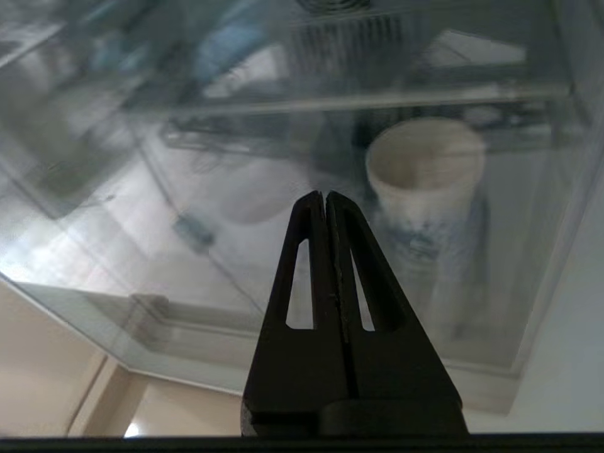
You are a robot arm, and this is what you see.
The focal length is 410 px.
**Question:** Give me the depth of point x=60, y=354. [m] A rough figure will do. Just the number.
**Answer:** 0.44

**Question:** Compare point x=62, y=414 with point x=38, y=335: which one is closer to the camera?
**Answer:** point x=62, y=414

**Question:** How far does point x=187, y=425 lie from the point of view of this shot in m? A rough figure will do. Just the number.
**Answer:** 0.36

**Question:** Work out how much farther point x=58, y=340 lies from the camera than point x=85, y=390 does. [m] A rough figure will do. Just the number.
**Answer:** 0.08

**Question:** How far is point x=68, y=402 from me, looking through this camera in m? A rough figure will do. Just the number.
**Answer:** 0.40

